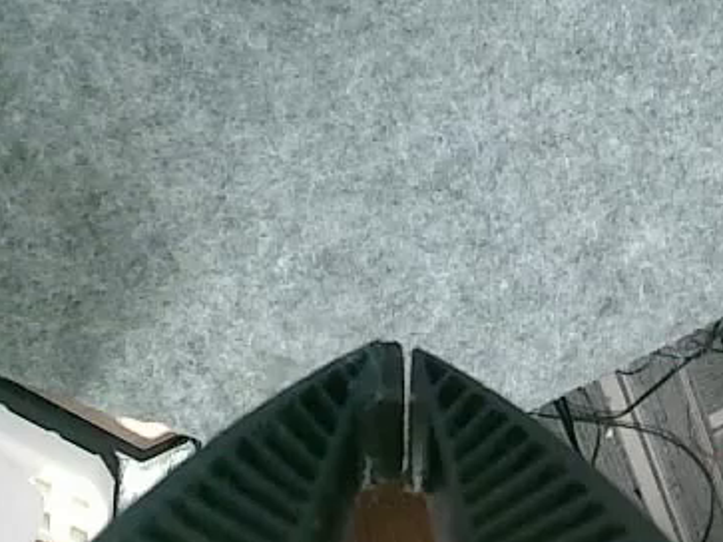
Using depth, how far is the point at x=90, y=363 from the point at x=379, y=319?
3.2 in
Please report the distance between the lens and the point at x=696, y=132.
10.3 in
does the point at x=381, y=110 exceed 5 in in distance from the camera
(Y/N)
Y
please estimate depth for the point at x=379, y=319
10.5 in
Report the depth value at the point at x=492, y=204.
10.3 in
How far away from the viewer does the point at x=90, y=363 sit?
10.2 in
